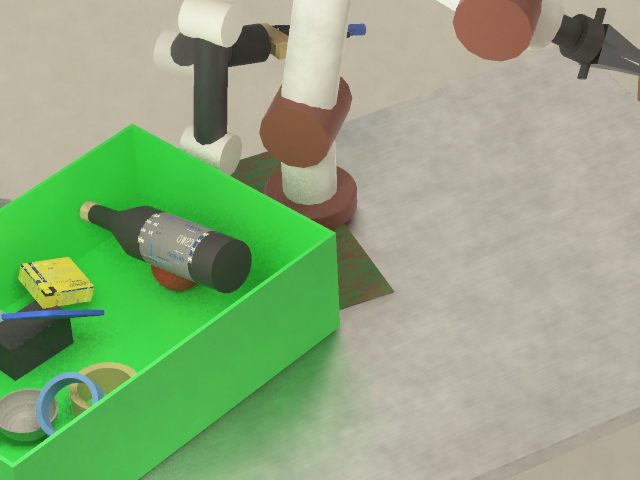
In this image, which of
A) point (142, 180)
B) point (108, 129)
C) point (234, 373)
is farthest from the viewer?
point (108, 129)

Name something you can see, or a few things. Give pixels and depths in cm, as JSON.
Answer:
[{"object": "box", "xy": [32, 341], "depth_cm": 353.0}]

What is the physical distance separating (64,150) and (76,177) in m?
1.83

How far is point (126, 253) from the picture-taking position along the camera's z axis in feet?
11.76

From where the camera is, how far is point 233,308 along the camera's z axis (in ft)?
11.12

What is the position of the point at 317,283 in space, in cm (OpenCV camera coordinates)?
(-0.3, 6.0, 351.8)

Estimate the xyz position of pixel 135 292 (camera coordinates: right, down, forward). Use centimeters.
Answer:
(-26.6, 7.6, 368.0)

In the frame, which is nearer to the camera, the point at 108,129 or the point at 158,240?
the point at 158,240

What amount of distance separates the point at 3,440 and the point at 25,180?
6.575 ft

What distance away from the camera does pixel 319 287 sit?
3526 mm

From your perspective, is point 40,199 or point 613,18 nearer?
point 40,199

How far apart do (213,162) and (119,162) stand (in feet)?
0.47

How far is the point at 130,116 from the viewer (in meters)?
5.57

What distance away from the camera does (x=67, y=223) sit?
3.69 metres

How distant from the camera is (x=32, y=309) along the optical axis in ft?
11.72

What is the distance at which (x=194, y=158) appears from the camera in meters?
3.65

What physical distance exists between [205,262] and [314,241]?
0.565 feet

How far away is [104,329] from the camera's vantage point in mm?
3619
